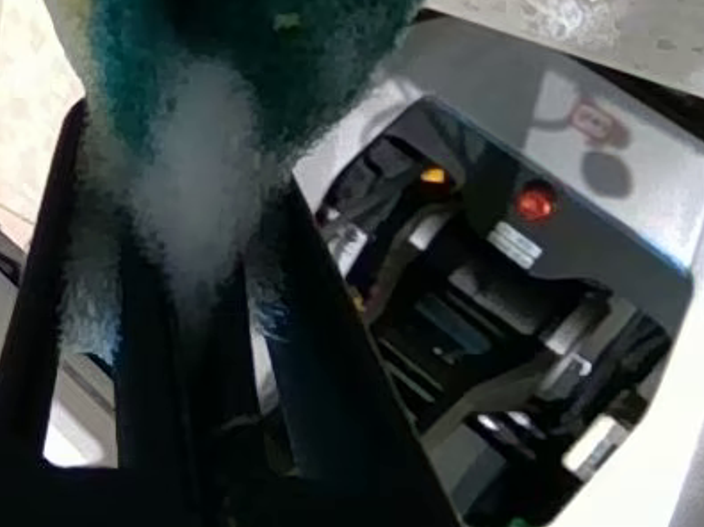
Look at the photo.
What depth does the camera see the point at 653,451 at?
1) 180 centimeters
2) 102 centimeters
2

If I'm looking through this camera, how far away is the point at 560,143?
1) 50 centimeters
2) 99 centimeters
2

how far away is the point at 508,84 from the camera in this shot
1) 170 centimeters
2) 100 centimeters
2

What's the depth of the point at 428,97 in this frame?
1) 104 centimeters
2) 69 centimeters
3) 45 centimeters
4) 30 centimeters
1

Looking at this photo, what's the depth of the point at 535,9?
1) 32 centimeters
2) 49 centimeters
1

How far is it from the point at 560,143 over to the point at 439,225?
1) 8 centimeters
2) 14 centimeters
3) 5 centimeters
2

